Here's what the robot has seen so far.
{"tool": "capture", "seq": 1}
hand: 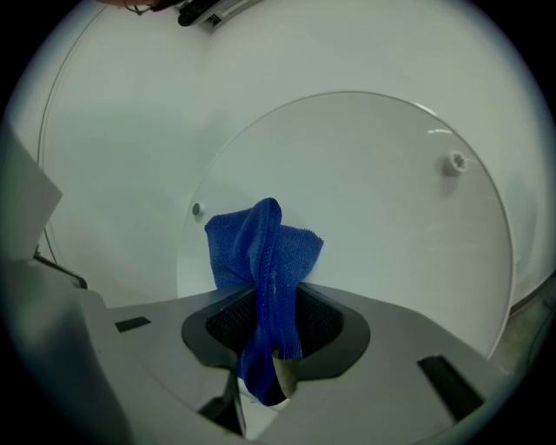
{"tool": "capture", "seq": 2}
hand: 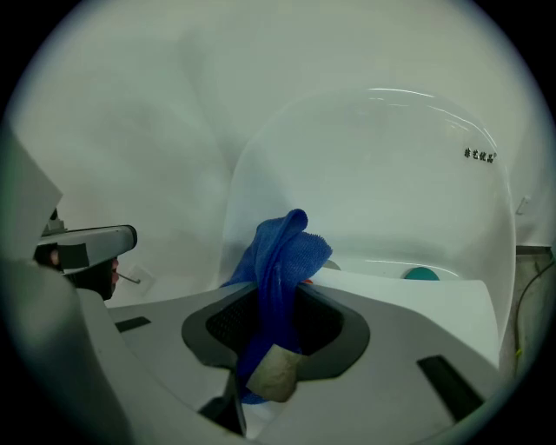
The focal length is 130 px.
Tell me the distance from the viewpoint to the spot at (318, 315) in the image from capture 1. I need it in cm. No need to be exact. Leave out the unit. 8
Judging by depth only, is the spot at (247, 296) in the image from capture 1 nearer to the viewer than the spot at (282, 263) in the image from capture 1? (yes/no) yes
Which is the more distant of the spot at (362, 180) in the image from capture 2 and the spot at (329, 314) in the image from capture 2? spot at (362, 180) in the image from capture 2
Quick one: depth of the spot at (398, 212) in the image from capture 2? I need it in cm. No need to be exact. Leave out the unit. 12
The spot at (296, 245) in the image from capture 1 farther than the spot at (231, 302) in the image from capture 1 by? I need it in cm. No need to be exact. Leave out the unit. 4
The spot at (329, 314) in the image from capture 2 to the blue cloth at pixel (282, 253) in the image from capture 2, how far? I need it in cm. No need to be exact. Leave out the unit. 5
